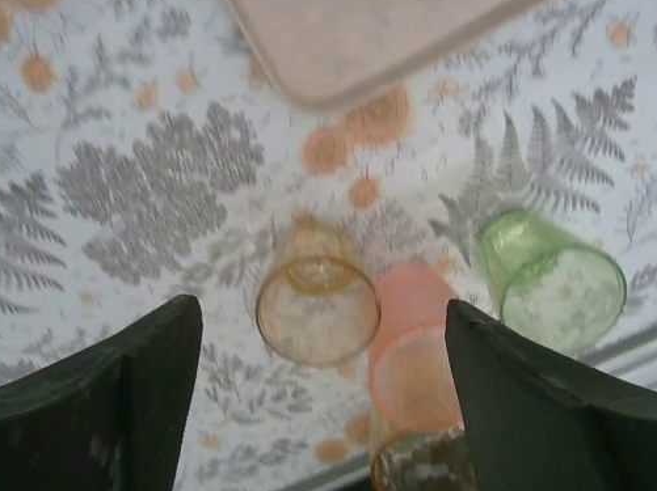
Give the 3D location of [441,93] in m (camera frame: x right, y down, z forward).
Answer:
(0.071, -0.096, 0.326)

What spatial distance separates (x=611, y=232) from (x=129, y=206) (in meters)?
0.341

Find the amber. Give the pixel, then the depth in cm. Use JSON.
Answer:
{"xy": [316, 308], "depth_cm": 33.0}

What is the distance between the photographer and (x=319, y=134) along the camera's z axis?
0.335 metres

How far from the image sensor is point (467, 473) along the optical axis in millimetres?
437

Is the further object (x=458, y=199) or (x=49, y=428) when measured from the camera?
(x=458, y=199)

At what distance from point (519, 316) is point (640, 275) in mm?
146

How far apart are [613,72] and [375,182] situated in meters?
0.163

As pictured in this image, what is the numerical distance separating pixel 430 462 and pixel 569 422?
1.349 ft

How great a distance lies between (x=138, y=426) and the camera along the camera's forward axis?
99 mm

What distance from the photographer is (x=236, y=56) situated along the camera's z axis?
1.030 feet

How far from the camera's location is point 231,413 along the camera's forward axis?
43.0cm

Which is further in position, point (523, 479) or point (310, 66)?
point (310, 66)

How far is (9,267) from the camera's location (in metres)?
0.370

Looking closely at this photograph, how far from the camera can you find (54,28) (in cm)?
30.5

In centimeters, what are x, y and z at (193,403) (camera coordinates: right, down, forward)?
(-11.2, 13.2, 42.4)

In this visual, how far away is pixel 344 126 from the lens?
0.333 meters

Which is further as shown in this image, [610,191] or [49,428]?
[610,191]
